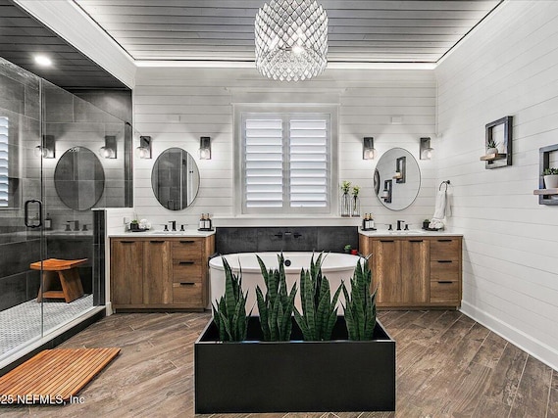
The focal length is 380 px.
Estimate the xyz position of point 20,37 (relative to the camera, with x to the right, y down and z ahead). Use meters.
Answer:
(-2.19, -1.46, 3.29)

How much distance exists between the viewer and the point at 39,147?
3288 millimetres

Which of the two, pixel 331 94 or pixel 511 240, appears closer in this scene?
pixel 511 240

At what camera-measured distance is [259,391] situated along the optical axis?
214 centimetres

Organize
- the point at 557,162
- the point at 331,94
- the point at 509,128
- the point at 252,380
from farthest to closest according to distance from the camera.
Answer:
1. the point at 331,94
2. the point at 509,128
3. the point at 557,162
4. the point at 252,380

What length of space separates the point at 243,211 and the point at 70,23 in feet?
8.42

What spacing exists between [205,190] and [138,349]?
2134 mm

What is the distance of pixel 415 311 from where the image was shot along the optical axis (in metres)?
4.16

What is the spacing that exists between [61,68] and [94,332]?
8.83ft

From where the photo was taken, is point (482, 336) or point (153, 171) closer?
point (482, 336)

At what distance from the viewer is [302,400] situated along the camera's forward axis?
2.14m

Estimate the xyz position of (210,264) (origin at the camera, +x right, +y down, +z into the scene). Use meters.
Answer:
(-0.68, 0.55, 3.77)

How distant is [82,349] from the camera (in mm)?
3104

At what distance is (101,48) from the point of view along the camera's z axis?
3876 mm

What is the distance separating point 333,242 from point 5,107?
3.41 m

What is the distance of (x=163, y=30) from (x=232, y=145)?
1446mm

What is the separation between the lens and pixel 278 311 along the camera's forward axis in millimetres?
2167

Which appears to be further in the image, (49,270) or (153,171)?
(153,171)

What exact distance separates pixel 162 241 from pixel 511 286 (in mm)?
3409

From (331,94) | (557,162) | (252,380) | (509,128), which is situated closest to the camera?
(252,380)

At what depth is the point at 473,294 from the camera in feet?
12.9

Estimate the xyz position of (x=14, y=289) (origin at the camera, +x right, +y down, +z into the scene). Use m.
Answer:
(-2.07, 0.63, 3.04)

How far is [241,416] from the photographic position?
2130 millimetres
